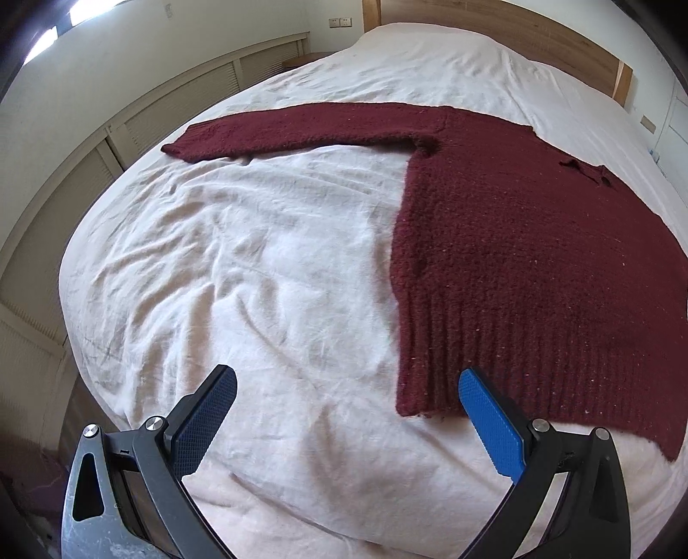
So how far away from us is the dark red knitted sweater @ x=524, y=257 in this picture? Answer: It's roughly 174 millimeters from the lens.
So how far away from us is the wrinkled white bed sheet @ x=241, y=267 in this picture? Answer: It's roughly 203 millimeters from the lens.
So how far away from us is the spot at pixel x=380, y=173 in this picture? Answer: It's roughly 245 millimeters from the lens.
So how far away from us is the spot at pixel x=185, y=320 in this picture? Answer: It's roughly 176 millimeters from the lens.
